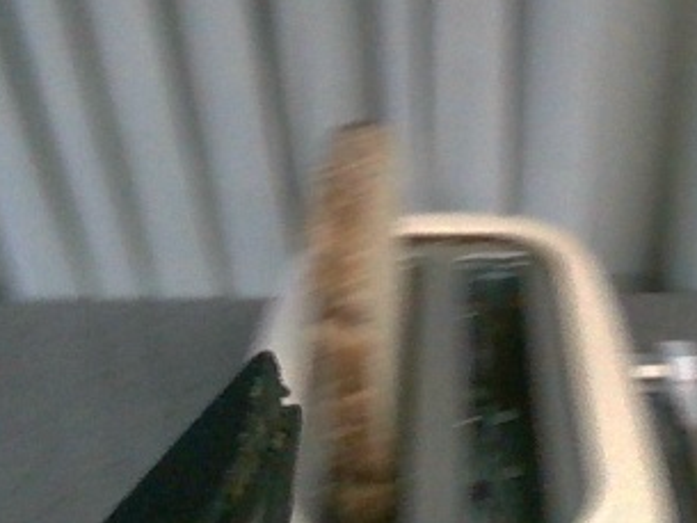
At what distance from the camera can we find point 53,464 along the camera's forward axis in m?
0.506

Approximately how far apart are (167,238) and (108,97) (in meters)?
0.096

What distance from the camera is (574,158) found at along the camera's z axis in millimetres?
530

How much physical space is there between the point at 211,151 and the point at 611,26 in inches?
9.34

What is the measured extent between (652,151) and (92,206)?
13.18 inches

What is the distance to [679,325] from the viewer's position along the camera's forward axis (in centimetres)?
57.5

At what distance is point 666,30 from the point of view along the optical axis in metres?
0.486

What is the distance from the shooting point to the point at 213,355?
57.2 centimetres

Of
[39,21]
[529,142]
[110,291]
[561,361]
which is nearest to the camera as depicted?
[561,361]

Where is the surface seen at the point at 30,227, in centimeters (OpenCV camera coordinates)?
(-18.7, -2.1, 55.2)

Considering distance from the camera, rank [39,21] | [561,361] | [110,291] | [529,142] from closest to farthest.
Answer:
[561,361]
[39,21]
[529,142]
[110,291]

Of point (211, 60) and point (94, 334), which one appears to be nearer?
point (211, 60)

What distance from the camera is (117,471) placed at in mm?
500

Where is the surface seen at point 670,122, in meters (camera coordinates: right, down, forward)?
(0.190, -0.082, 0.521)

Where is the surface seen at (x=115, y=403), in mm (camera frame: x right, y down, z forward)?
(-133, 80, 543)

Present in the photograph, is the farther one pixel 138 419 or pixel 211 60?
pixel 138 419

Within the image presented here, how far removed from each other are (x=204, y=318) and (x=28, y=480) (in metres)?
0.149

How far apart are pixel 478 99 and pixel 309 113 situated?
3.70 inches

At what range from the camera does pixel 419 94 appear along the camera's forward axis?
0.485 m

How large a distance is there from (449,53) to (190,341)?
0.807ft

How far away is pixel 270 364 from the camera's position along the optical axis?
9.6 cm

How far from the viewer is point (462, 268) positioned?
1.332 feet

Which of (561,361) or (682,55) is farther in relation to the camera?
(682,55)
